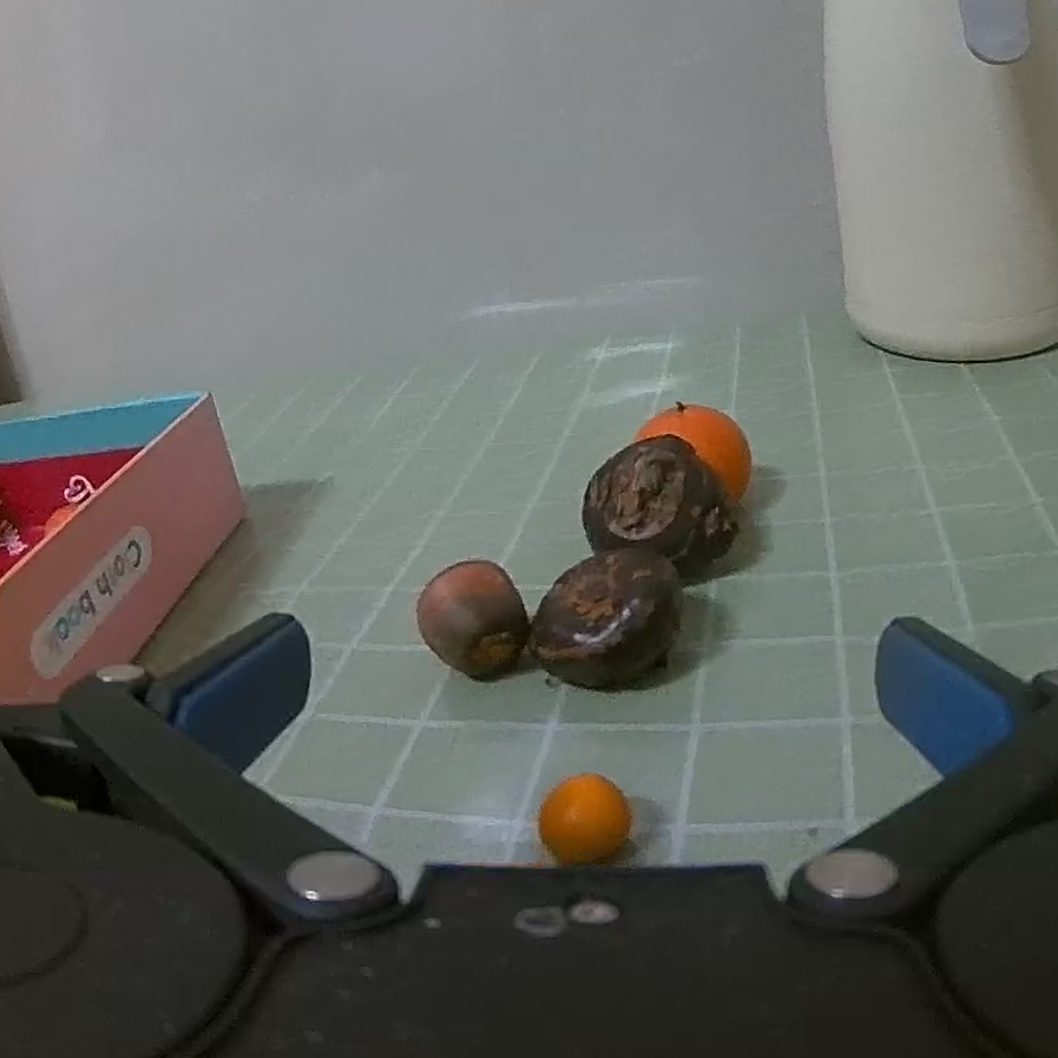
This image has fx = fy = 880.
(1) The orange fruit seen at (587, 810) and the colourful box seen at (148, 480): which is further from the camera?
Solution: The colourful box.
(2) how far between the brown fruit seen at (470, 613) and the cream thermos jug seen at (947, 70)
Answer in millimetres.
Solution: 290 millimetres.
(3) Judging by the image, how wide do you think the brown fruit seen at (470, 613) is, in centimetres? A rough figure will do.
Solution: 3 centimetres.
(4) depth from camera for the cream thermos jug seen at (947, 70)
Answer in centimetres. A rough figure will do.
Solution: 33 centimetres.
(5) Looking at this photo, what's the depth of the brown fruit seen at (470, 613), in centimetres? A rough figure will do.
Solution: 22 centimetres.
